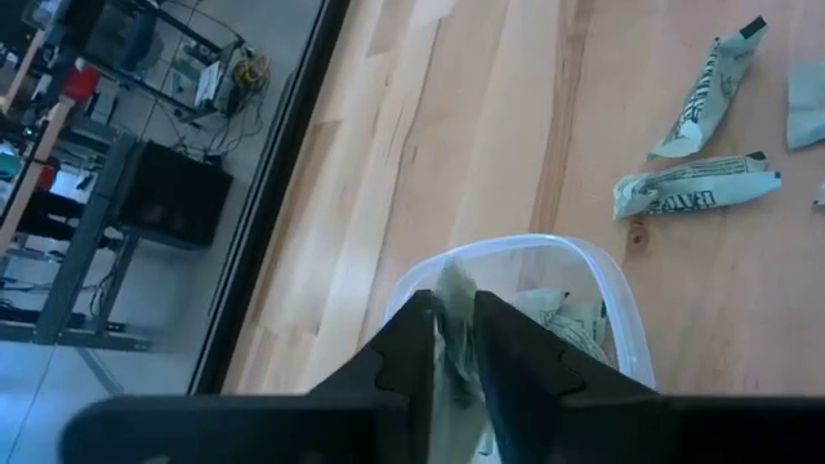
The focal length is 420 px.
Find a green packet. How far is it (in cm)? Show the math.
Position in the image: (731, 52)
Endpoints: (696, 81), (729, 101)
Size in the image = sqrt((729 - 696)**2 + (101 - 81)**2) = 39 px
Actual size ~ 1.4 cm
Distance = focal length * actual size / size in the image = 420 * 1.4 / 39 = 15.1 cm
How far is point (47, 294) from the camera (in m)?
2.239
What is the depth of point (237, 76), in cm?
275.6
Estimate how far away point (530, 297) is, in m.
0.176
